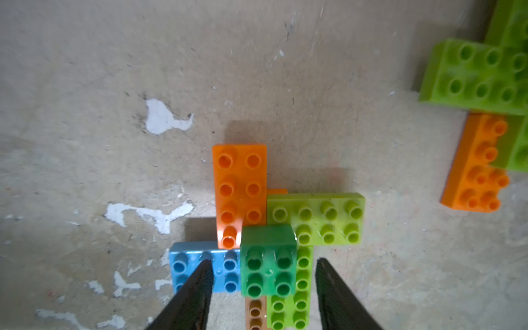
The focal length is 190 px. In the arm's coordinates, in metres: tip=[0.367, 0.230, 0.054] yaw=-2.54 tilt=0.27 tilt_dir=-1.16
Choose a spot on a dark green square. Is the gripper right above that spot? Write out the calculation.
Dark green square: pixel (268, 260)
Spot straight below the gripper: (263, 260)
Error right in the image ≈ 0.003 m
Error up in the image ≈ -0.001 m
Image right, in the arm's axes = (cos(yaw), sin(yaw)) = (cos(-2.54), sin(-2.54)) = (-0.824, -0.566)
Image up, in the arm's axes = (-sin(yaw), cos(yaw)) = (0.566, -0.824)
Move = error right · image right + error up · image up = 0.003 · (-0.824, -0.566) + (-0.001) · (0.566, -0.824) = (-0.003, -0.001) m
New position = tip + move = (0.367, 0.230) + (-0.003, -0.001) = (0.364, 0.229) m
Length of the move = √((-0.003)² + (-0.001)²) = 0.003 m
Lined up (within 0.02 m)? 0.003 < 0.02, so yes
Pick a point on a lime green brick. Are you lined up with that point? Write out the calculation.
Lime green brick: pixel (317, 220)
Spot straight below the gripper: (263, 260)
Error right in the image ≈ 0.036 m
Error up in the image ≈ 0.012 m
Image right, in the arm's axes = (cos(yaw), sin(yaw)) = (cos(-2.54), sin(-2.54)) = (-0.824, -0.566)
Image up, in the arm's axes = (-sin(yaw), cos(yaw)) = (0.566, -0.824)
Move = error right · image right + error up · image up = 0.036 · (-0.824, -0.566) + 0.012 · (0.566, -0.824) = (-0.023, -0.030) m
New position = tip + move = (0.367, 0.230) + (-0.023, -0.030) = (0.344, 0.200) m
Length of the move = √((-0.023)² + (-0.030)²) = 0.038 m
Lined up (within 0.02 m)? 0.038 ≥ 0.02, so no
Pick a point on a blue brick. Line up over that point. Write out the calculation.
Blue brick: pixel (183, 256)
Spot straight below the gripper: (263, 260)
Error right in the image ≈ -0.051 m
Error up in the image ≈ -0.011 m, ignoring height (the point only appears above the landing spot because of the viewpoint)
Image right, in the arm's axes = (cos(yaw), sin(yaw)) = (cos(-2.54), sin(-2.54)) = (-0.824, -0.566)
Image up, in the arm's axes = (-sin(yaw), cos(yaw)) = (0.566, -0.824)
Move = error right · image right + error up · image up = -0.051 · (-0.824, -0.566) + (-0.011) · (0.566, -0.824) = (0.036, 0.038) m
New position = tip + move = (0.367, 0.230) + (0.036, 0.038) = (0.403, 0.268) m
Length of the move = √(0.036² + 0.038²) = 0.052 m
Lined up before the move (within 0.02 m)? 0.052 ≥ 0.02, so no
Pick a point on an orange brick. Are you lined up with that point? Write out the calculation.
Orange brick: pixel (240, 189)
Spot straight below the gripper: (263, 260)
Error right in the image ≈ -0.014 m
Error up in the image ≈ 0.031 m
Image right, in the arm's axes = (cos(yaw), sin(yaw)) = (cos(-2.54), sin(-2.54)) = (-0.824, -0.566)
Image up, in the arm's axes = (-sin(yaw), cos(yaw)) = (0.566, -0.824)
Move = error right · image right + error up · image up = -0.014 · (-0.824, -0.566) + 0.031 · (0.566, -0.824) = (0.029, -0.018) m
New position = tip + move = (0.367, 0.230) + (0.029, -0.018) = (0.396, 0.212) m
Length of the move = √(0.029² + (-0.018)²) = 0.034 m
Lined up (within 0.02 m)? 0.034 ≥ 0.02, so no
